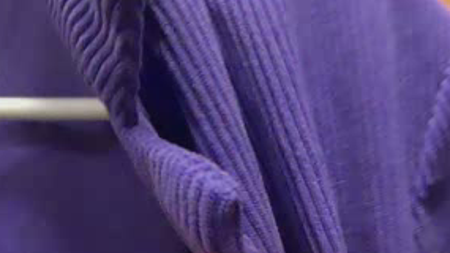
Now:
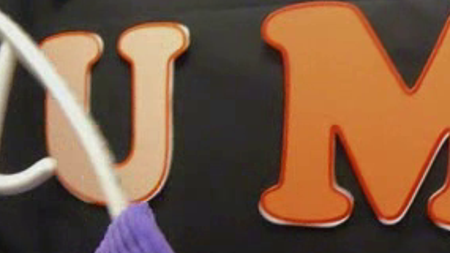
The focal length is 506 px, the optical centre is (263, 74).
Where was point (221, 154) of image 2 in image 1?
hidden
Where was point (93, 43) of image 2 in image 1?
hidden
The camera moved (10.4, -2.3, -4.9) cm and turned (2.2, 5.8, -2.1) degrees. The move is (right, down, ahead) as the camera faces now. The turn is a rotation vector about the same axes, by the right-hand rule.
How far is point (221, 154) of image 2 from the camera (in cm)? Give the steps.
Match in image 1: hidden, so can't triangulate
Depth by eye ~ 70.0 cm
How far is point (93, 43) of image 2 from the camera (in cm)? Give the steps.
Match in image 1: hidden, so can't triangulate
Depth by eye ~ 82.5 cm
